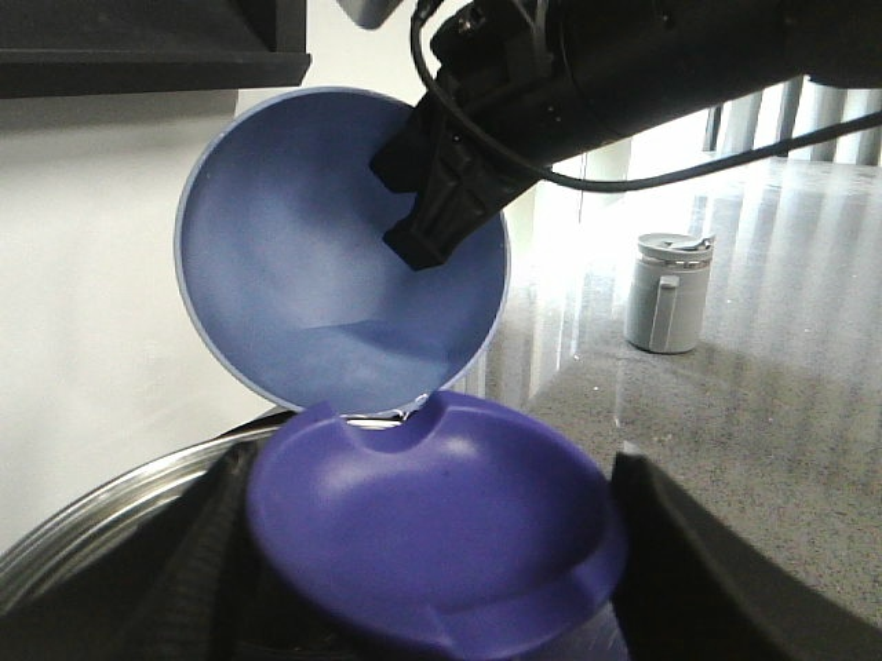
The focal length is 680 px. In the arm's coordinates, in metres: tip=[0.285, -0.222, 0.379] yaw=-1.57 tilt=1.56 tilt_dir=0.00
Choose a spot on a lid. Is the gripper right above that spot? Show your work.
Lid: at (301, 302)
Going straight down, the gripper lands at: (439, 495)
Gap right in the image ≈ -0.065 m
Gap up in the image ≈ 0.208 m
Image right, in the arm's axes = (cos(yaw), sin(yaw)) = (cos(-1.57), sin(-1.57)) = (0.001, -1.000)
Image up, in the arm's axes = (-sin(yaw), cos(yaw)) = (1.000, 0.001)
Move = gap right × image right + gap up × image up = -0.065 × (0.001, -1.000) + 0.208 × (1.000, 0.001) = (0.208, 0.065) m
Target = tip + move = (0.285, -0.222) + (0.208, 0.065) = (0.493, -0.157) m
Length of the move = √(0.208² + 0.065²) = 0.218 m
Lined up (within 0.02 m)? 0.218 ≥ 0.02, so no
